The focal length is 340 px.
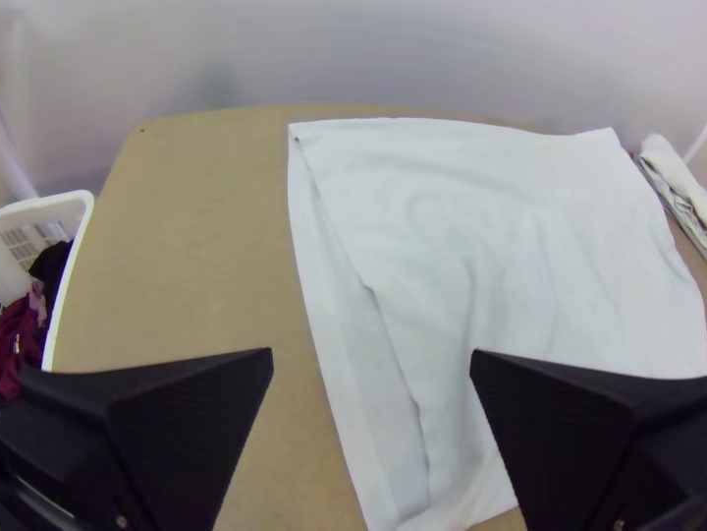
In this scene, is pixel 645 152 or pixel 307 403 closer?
pixel 307 403

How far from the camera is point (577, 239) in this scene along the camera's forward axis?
1.253 feet

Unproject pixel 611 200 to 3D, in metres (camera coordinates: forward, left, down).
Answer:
(0.444, -0.433, -0.114)

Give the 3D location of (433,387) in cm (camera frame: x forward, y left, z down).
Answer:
(26.9, -6.7, 10.4)

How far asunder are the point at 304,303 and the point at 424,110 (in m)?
0.375

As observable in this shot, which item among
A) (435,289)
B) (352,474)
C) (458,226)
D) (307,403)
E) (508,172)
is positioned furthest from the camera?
(508,172)

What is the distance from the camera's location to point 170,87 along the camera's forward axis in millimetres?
470

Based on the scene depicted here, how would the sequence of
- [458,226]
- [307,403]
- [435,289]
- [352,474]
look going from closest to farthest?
[352,474] → [307,403] → [435,289] → [458,226]

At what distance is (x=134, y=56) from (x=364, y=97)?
1.386 feet

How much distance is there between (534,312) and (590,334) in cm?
8.2

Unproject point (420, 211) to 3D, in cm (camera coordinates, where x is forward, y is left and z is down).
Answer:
(37.4, -7.6, -6.1)

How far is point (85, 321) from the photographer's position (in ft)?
0.876

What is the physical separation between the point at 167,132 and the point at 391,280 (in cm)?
39.4

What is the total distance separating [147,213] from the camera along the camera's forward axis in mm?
343

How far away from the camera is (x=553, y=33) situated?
1.430 feet

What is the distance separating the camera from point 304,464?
23.0cm

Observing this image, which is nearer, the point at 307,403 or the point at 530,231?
the point at 307,403

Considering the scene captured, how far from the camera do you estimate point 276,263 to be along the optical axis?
1.060 feet

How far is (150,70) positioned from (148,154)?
18.7cm

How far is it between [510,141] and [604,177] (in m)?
0.206

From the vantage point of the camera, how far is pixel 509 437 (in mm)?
78

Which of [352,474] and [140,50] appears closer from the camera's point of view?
[352,474]

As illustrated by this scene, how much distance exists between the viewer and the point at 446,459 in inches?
9.31
